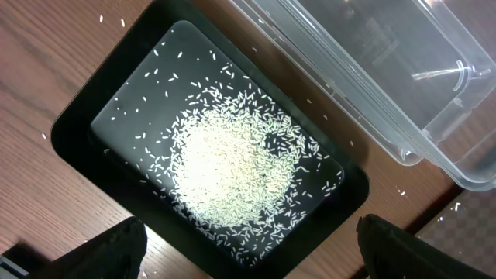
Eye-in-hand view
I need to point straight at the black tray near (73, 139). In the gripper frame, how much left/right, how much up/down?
Left 17.9 centimetres, down 3.9 centimetres
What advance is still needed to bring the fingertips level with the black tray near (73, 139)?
Around 15.7 centimetres
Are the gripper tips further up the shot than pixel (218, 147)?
No
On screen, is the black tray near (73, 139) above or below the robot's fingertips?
Above
